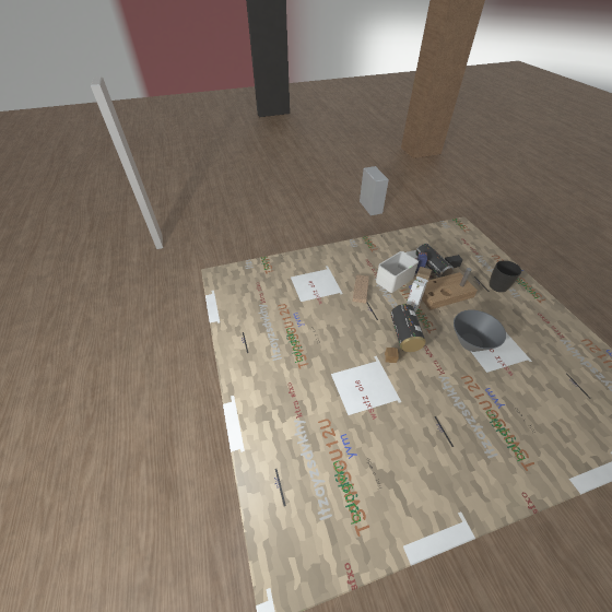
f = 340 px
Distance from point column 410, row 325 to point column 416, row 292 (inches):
4 inches
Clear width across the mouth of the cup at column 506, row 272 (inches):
3 inches
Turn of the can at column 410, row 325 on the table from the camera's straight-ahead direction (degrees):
3 degrees
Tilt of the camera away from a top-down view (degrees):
42 degrees
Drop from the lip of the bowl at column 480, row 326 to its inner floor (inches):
2 inches
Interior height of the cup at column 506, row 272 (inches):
3 inches
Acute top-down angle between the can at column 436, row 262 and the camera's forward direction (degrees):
23 degrees
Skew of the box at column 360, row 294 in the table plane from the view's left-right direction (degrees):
79 degrees
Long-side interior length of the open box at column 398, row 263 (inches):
4 inches
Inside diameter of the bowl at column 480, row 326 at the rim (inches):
5 inches
